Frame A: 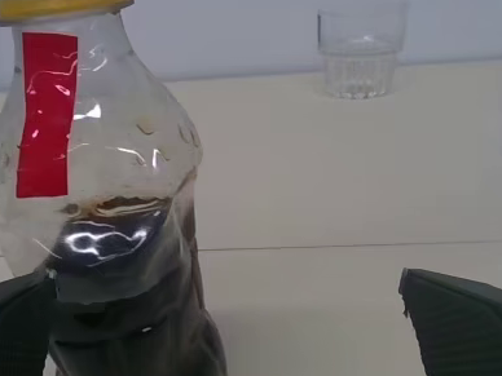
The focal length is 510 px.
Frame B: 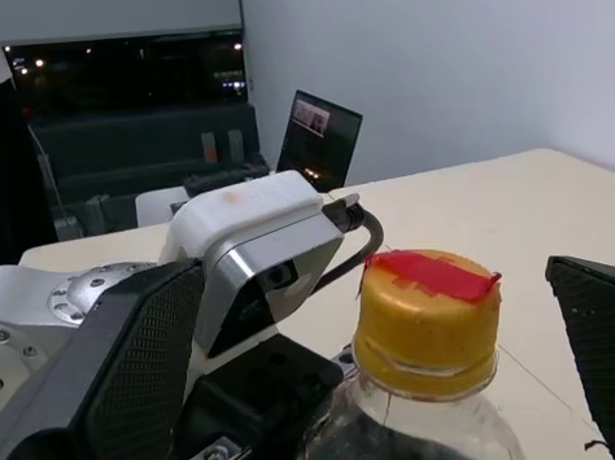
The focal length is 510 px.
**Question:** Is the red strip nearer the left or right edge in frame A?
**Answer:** left

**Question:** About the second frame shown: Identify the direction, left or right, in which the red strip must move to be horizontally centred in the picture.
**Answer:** left

